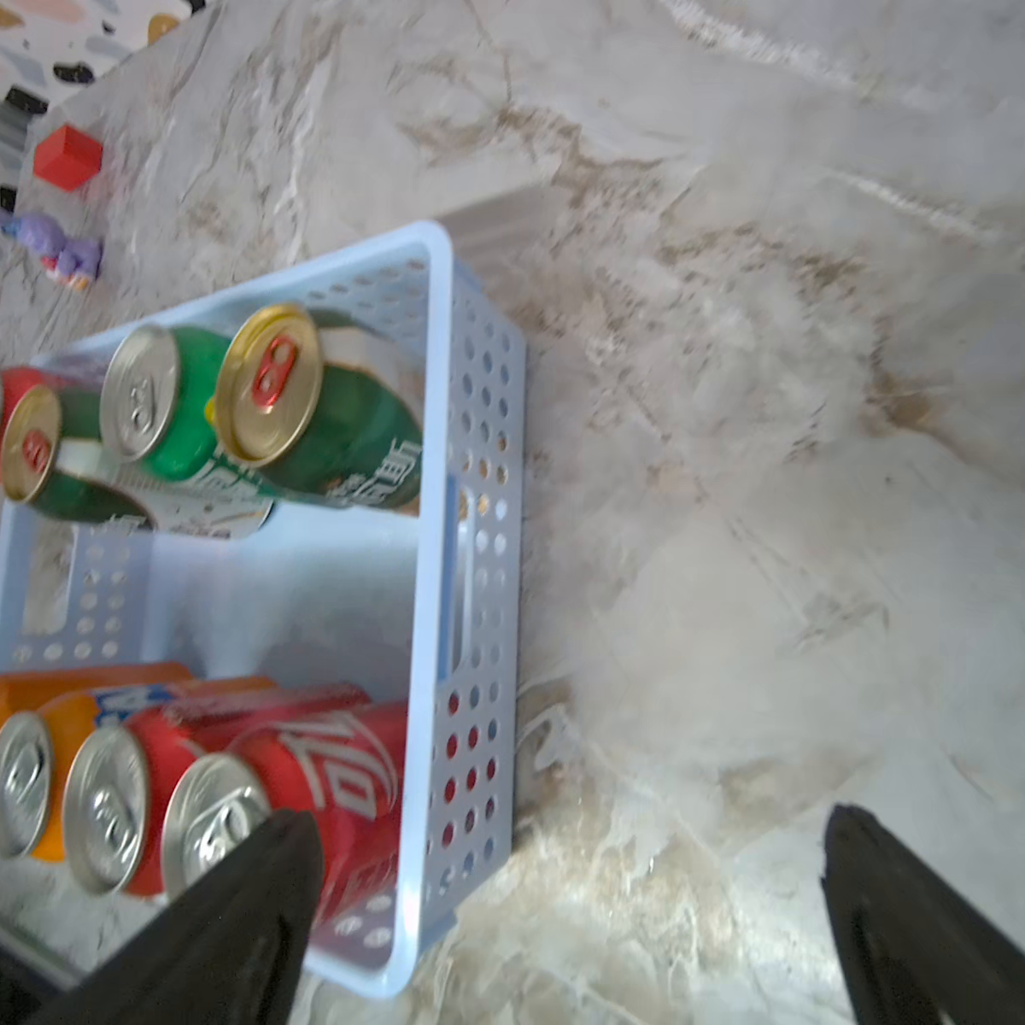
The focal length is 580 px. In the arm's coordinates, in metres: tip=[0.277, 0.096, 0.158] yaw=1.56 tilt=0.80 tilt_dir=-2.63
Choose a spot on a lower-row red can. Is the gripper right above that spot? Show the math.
Lower-row red can: pixel (131, 763)
Spot straight below the gripper: (750, 726)
Error right in the image ≈ -0.198 m
Error up in the image ≈ -0.013 m
Image right, in the arm's axes = (cos(yaw), sin(yaw)) = (cos(1.56), sin(1.56)) = (0.011, 1.000)
Image up, in the arm's axes = (-sin(yaw), cos(yaw)) = (-1.000, 0.011)
Move = error right × image right + error up × image up = -0.198 × (0.011, 1.000) + (-0.013) × (-1.000, 0.011) = (0.011, -0.198) m
Goal = tip + move = (0.277, 0.096) + (0.011, -0.198) = (0.288, -0.102) m
Distance to move = √(0.011² + (-0.198)²) = 0.198 m
Lined up (within 0.02 m)? 0.198 ≥ 0.02, so no
